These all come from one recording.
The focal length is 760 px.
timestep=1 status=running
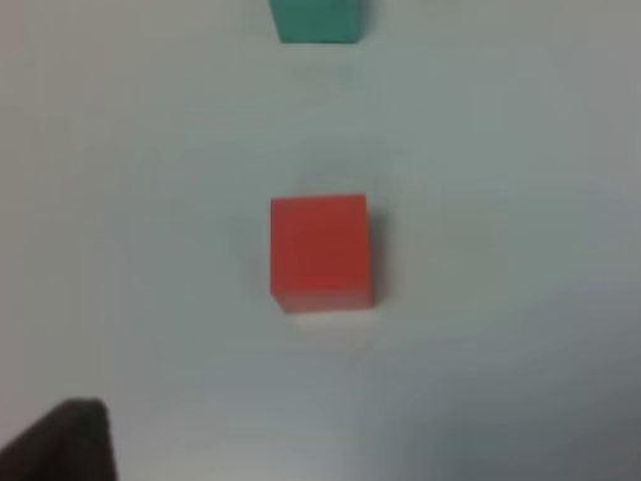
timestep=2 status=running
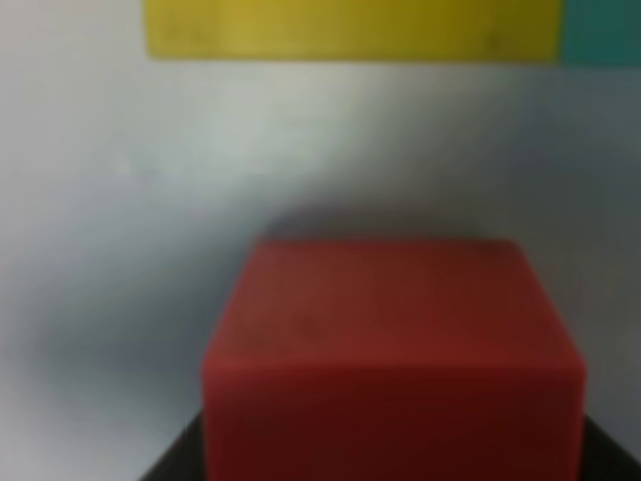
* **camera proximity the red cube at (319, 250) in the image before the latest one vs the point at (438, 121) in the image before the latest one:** the red cube at (319, 250) in the image before the latest one
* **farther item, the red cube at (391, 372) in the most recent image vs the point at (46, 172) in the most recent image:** the point at (46, 172) in the most recent image
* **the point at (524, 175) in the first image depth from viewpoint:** 13.8in
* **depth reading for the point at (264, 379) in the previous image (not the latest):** 13.0in
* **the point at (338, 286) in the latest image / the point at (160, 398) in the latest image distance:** 1.8in
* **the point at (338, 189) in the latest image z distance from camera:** 4.8in
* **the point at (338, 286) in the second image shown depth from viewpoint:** 4.2in
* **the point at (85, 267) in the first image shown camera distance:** 14.1in
